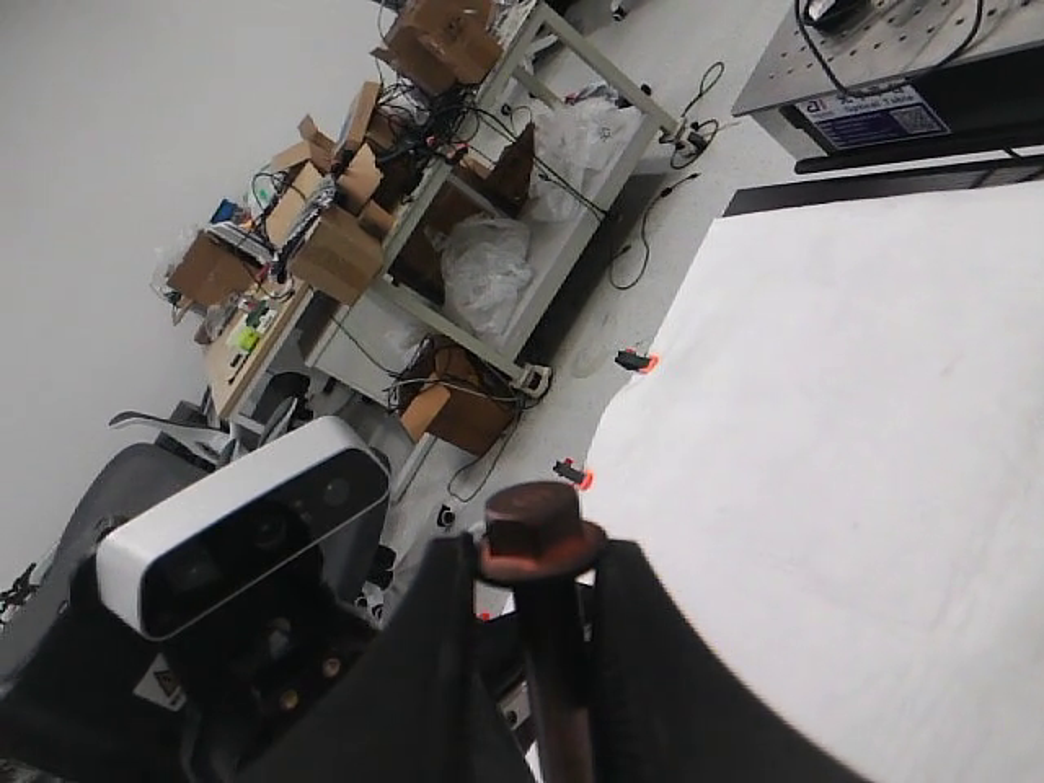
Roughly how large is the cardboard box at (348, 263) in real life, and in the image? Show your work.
Real span ≈ 21.1 cm
Endpoints: (309, 236), (372, 279)
Span in pixels = √((372 − 309)² + (279 − 236)²) = 76 px
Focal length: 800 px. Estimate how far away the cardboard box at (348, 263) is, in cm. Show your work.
Distance from the camera = focal length × real span ÷ span in pixels = 800 × 21.1 ÷ 76 = 222.1 cm
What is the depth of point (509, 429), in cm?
268.2
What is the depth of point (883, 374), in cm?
53.1
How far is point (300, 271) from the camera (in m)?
2.24
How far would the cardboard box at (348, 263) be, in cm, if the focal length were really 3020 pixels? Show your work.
Distance from the camera = focal length × real span ÷ span in pixels = 3020 × 21.1 ÷ 76 = 838.4 cm
